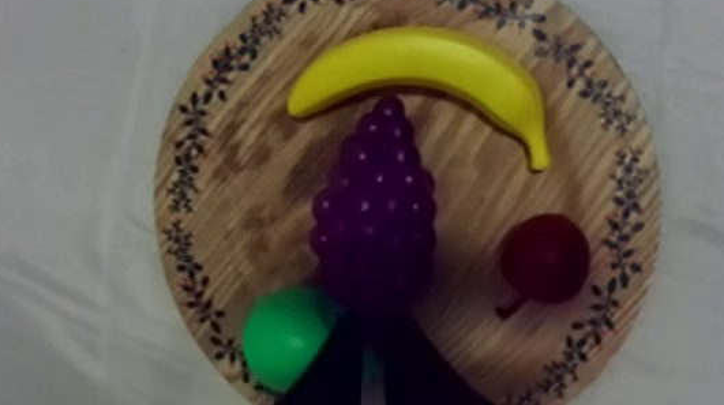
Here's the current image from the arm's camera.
closer to camera (the point at (147, 192) vs the point at (600, 122)): The point at (600, 122)
distant one of the pear at pixel (289, 337), the point at (233, 272): The point at (233, 272)
Euclidean distance the pear at pixel (289, 337) to the point at (593, 38): 24 centimetres
lens-to-point at (593, 38) distance: 28 centimetres
the grapes at pixel (375, 213) camera depth: 27 centimetres
deeper of the point at (228, 182) and the point at (629, 203): The point at (228, 182)
